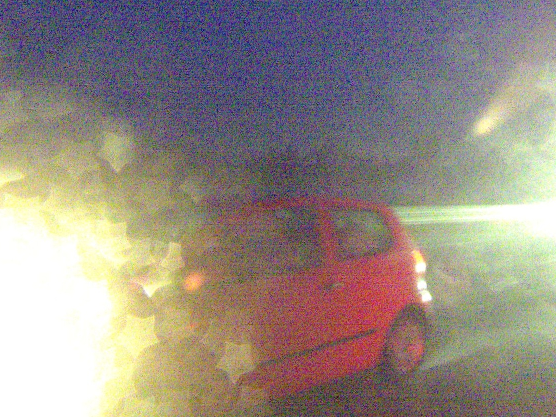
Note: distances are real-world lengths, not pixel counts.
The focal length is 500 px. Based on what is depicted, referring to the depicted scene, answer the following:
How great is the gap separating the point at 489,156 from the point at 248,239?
2597 millimetres

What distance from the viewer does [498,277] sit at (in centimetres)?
891

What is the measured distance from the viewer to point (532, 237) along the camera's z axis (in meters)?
17.4

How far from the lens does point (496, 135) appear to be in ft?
3.93

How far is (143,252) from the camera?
4.16 m

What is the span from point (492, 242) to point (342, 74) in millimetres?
15223

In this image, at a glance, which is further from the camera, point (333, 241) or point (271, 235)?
point (333, 241)

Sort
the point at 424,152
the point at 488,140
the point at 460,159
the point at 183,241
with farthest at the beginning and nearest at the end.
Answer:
the point at 183,241 → the point at 424,152 → the point at 460,159 → the point at 488,140

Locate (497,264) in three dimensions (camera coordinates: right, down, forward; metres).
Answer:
(4.77, 1.17, 10.53)

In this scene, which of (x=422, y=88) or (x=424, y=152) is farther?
(x=422, y=88)

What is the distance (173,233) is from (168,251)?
192mm

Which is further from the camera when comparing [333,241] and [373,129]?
[333,241]

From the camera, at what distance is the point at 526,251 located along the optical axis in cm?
1303

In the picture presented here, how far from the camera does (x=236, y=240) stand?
143 inches

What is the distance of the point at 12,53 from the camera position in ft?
21.5

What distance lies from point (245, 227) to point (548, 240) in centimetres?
1575

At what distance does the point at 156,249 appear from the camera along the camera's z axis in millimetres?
4176

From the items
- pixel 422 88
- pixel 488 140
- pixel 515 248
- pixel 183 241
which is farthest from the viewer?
pixel 515 248

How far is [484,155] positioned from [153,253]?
3.34 m

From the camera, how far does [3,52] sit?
6.55m

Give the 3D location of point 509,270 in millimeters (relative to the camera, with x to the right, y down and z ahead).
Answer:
(4681, 1195, 9798)

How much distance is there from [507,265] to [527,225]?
16.0 meters

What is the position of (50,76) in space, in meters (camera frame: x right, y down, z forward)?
(-3.12, -1.75, 6.92)
